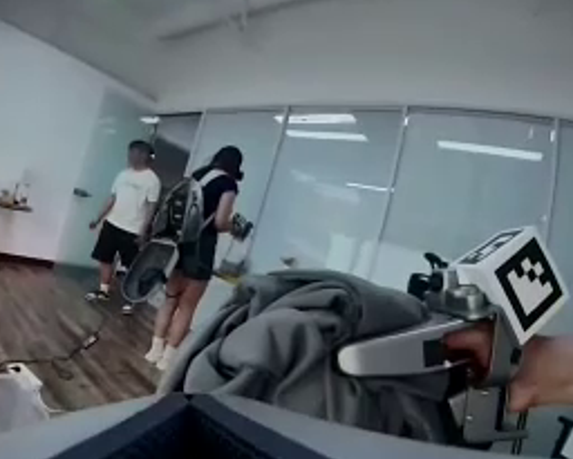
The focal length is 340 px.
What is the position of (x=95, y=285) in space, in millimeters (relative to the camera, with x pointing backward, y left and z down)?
(-3477, 2195, 674)

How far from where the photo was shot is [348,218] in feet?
9.146

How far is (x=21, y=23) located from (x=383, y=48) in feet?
11.982

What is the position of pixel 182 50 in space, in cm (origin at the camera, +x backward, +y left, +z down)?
(-412.6, 129.6, -246.0)

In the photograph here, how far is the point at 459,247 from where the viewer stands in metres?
2.387

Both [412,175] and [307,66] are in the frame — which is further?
[307,66]

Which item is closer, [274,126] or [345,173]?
[345,173]

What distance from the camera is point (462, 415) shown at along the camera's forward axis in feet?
0.813

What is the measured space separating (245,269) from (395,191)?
1445 mm

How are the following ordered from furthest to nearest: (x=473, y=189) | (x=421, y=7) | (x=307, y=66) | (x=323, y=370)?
(x=307, y=66) > (x=421, y=7) > (x=473, y=189) > (x=323, y=370)

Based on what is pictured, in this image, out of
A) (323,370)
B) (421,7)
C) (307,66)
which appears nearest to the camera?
(323,370)

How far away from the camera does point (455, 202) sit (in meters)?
2.457

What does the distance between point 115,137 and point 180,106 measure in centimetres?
92.0

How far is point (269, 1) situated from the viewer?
3033 mm

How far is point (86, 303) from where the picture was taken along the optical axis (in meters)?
2.802

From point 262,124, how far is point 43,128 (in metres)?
2.417

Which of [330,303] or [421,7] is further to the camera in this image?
[421,7]

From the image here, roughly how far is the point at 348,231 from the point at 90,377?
6.964 feet

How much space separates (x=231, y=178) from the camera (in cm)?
220.3

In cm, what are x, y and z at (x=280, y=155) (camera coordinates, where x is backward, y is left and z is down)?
(-319.9, 3.8, -69.4)

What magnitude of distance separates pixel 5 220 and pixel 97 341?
79.05 inches

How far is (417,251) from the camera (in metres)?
2.506

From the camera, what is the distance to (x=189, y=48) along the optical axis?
4.068m
